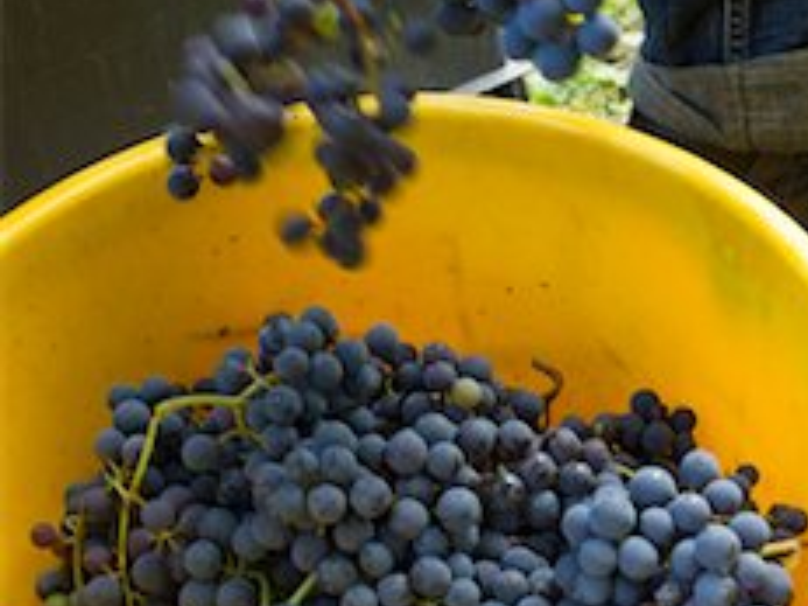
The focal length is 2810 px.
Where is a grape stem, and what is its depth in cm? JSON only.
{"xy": [145, 464], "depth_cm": 100.2}
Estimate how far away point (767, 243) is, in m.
1.030
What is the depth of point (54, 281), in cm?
107.8
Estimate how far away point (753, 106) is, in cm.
127.4
